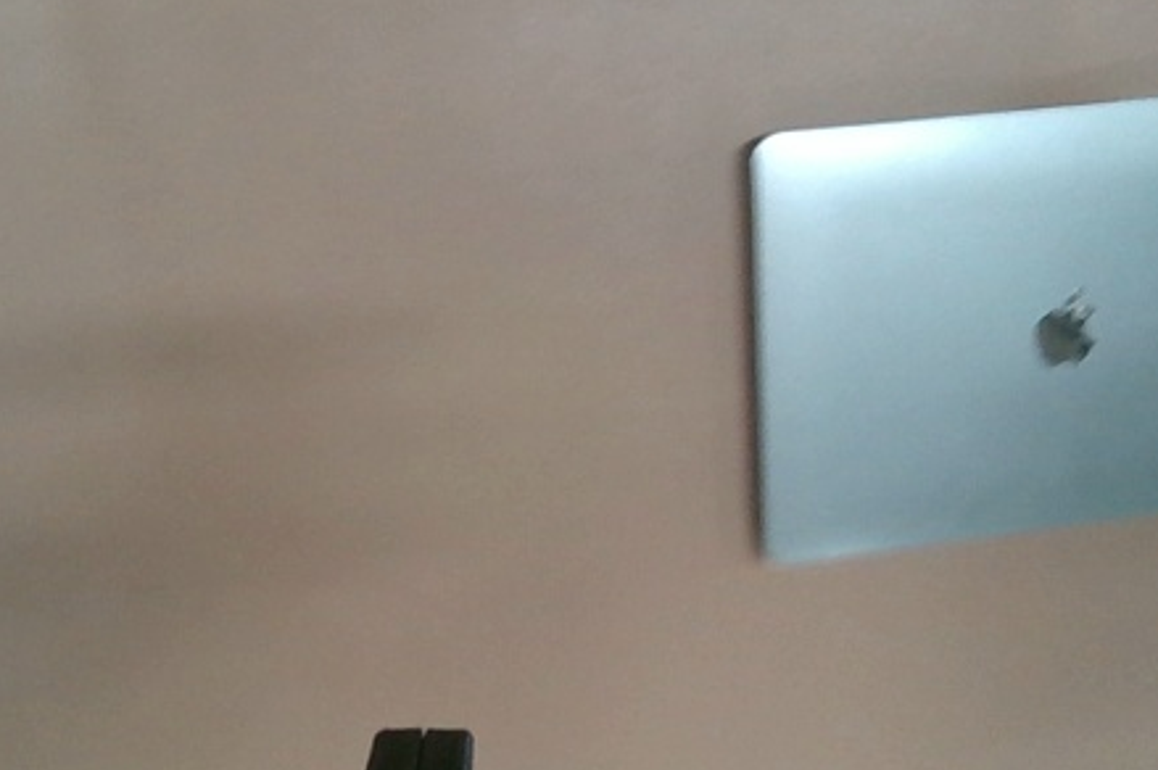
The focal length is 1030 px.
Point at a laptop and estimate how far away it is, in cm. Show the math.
Location: (1032, 359)
Opposite edges: (1018, 112), (1056, 527)
Span in the image = sqrt((1056 - 1018)^2 + (527 - 112)^2) = 417 px
True span ≈ 21.1 cm
Depth = focal length * true span / span in the image = 1030 * 21.1 / 417 = 52.1 cm
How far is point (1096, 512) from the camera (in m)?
0.524
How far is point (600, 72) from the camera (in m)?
0.448
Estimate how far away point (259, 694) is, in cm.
50.3
